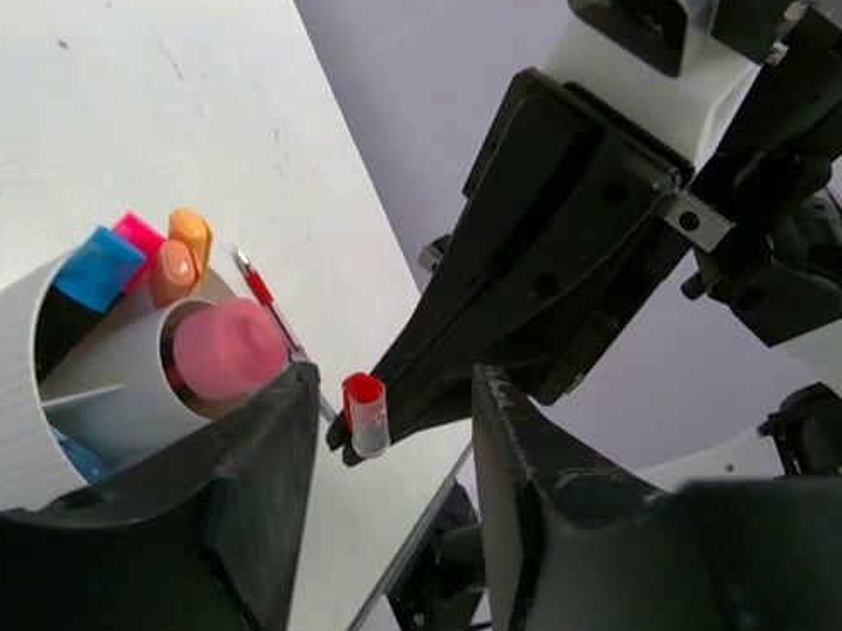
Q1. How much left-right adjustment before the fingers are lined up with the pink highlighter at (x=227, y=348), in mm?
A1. 78 left

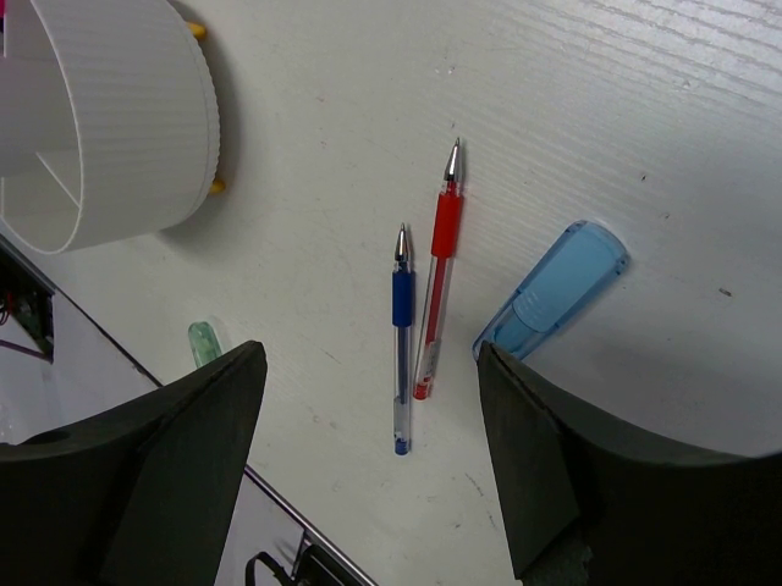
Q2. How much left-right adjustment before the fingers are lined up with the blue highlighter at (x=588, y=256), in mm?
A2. 83 right

